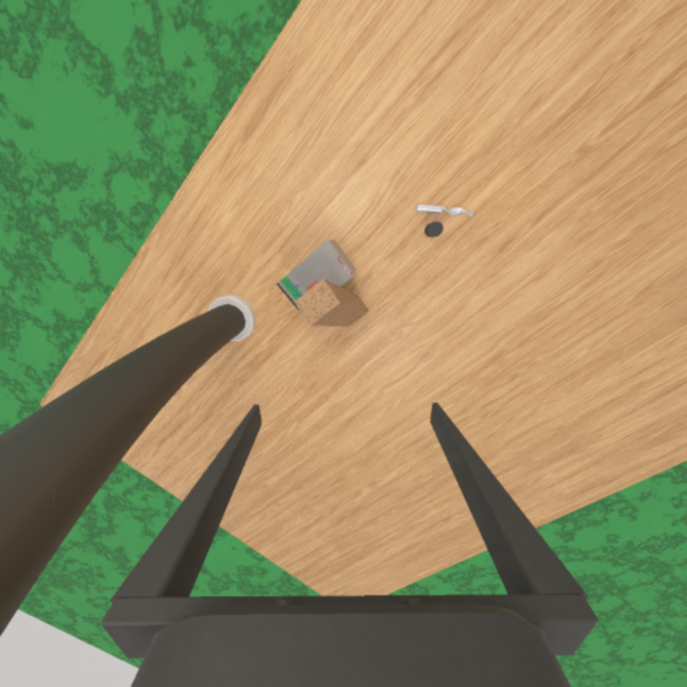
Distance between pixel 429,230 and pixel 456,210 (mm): 57
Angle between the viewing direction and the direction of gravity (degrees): 22
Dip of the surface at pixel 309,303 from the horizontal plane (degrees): 22
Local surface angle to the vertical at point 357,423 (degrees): 90
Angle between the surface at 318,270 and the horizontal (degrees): 0
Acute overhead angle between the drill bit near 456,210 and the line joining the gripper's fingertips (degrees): 6
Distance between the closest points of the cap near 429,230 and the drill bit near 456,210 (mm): 12
